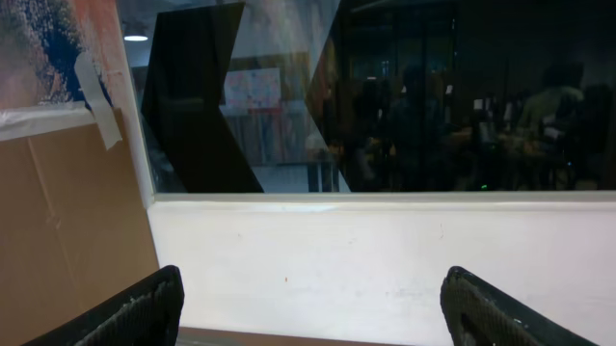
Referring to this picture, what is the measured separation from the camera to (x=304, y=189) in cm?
74.2

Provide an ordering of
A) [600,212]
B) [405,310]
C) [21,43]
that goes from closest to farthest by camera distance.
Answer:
[21,43]
[600,212]
[405,310]

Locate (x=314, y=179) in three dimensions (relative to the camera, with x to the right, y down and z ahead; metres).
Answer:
(0.016, 0.016, 0.730)

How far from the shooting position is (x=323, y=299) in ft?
2.505

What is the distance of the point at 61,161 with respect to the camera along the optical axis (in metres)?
0.575

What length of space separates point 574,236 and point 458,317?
724 millimetres

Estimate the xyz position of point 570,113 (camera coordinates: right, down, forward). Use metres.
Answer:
(0.503, -0.115, 0.591)

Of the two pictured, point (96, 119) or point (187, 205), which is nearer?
point (96, 119)

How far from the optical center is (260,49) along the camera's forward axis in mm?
679

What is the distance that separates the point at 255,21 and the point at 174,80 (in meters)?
0.242

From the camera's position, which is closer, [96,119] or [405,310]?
[96,119]

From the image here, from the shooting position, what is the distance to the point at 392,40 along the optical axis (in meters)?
0.621

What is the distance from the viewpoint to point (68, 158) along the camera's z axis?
0.590 metres

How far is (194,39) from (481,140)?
65.9 centimetres

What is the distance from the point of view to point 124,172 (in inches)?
28.50

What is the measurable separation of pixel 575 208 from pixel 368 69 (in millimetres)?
486

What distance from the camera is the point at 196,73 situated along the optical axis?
2.375 feet

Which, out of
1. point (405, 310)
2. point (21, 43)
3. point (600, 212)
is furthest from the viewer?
point (405, 310)

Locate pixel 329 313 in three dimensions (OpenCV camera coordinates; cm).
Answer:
(5.2, 34.8, 77.1)

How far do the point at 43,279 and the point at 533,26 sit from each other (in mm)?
982

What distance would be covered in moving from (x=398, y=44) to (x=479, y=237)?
0.431 m

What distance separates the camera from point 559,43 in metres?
0.565
